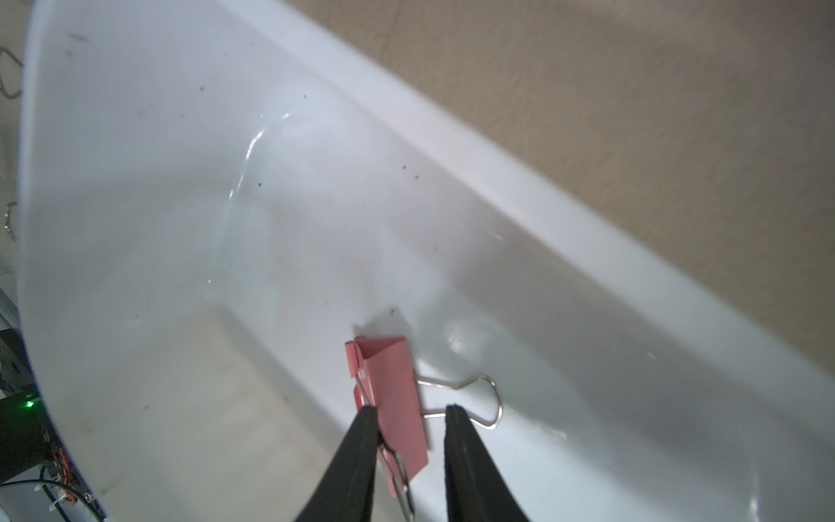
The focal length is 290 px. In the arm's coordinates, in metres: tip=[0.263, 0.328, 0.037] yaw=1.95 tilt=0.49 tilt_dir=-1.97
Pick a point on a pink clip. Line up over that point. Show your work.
Pink clip: pixel (378, 357)
Going straight down, the gripper lands at: (437, 383)
Gap right in the picture: about -0.020 m
Gap up in the picture: about 0.012 m
Picture right, in the arm's axes = (cos(yaw), sin(yaw)) = (cos(1.95), sin(1.95)) = (-0.370, 0.929)
Picture up, in the arm's axes = (-sin(yaw), cos(yaw)) = (-0.929, -0.370)
Move = gap right * picture right + gap up * picture up = -0.020 * (-0.370, 0.929) + 0.012 * (-0.929, -0.370) = (-0.004, -0.023) m
Target = tip + move = (0.263, 0.328) + (-0.004, -0.023) = (0.259, 0.305) m
Length of the move = sqrt((-0.004)^2 + (-0.023)^2) = 0.023 m
Lined up before the move (within 0.02 m)? 0.023 >= 0.02, so no
